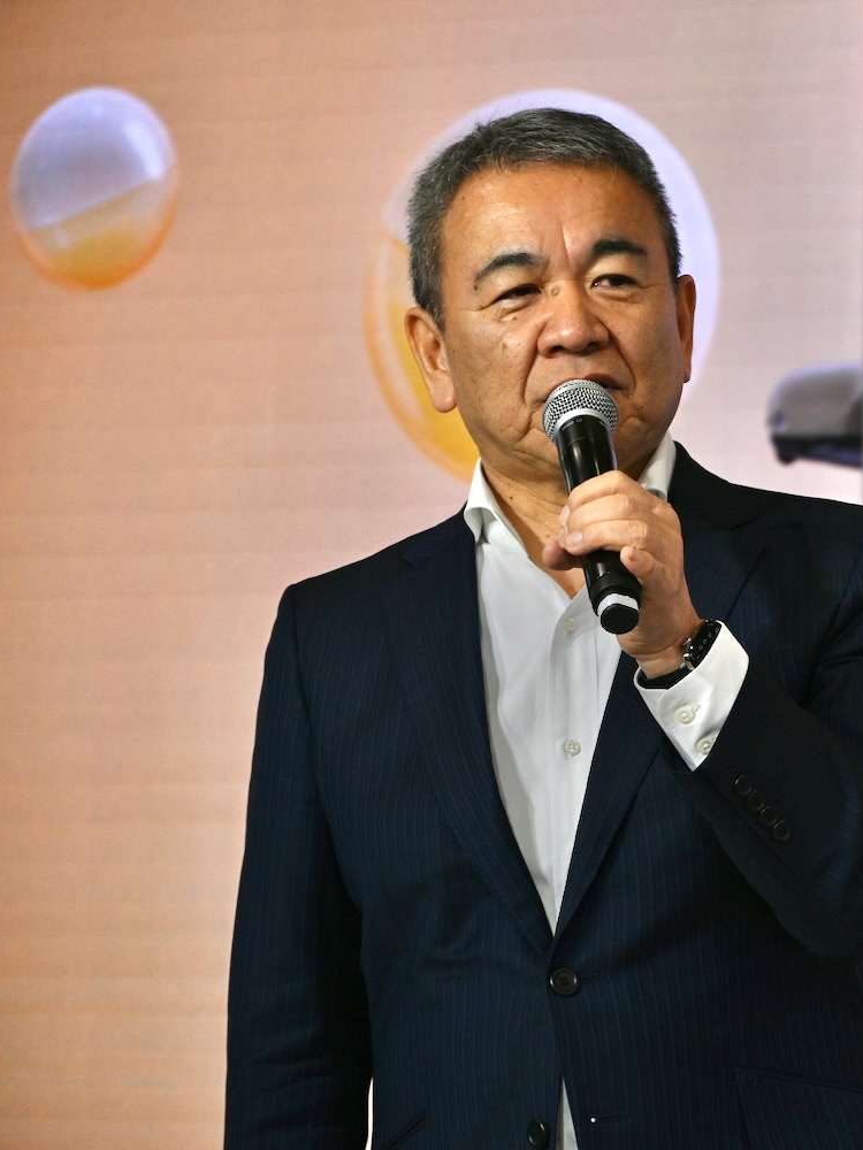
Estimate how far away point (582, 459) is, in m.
4.396
